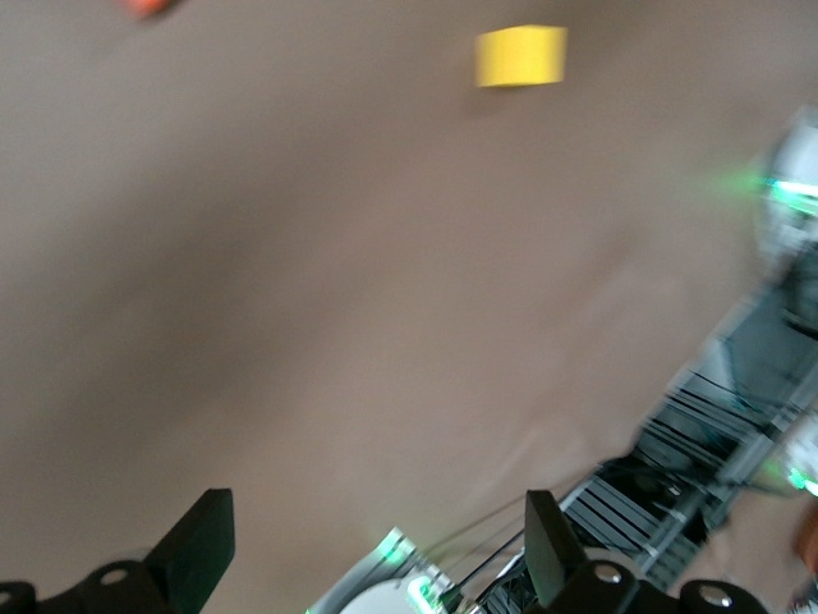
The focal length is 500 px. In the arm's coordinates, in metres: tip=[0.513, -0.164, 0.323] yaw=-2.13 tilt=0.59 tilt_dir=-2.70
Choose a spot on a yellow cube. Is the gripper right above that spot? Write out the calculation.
Yellow cube: pixel (518, 56)
Where the gripper would land: (214, 262)
Gap right in the picture ≈ 0.297 m
Gap up in the picture ≈ 0.163 m
Picture right, in the arm's axes = (cos(yaw), sin(yaw)) = (cos(-2.13), sin(-2.13)) = (-0.531, -0.848)
Picture up, in the arm's axes = (-sin(yaw), cos(yaw)) = (0.848, -0.531)
Move = gap right × picture right + gap up × picture up = 0.297 × (-0.531, -0.848) + 0.163 × (0.848, -0.531) = (-0.019, -0.338) m
Target = tip + move = (0.513, -0.164) + (-0.019, -0.338) = (0.494, -0.502) m
Length of the move = √((-0.019)² + (-0.338)²) = 0.339 m
Lined up (within 0.02 m)? 0.339 ≥ 0.02, so no
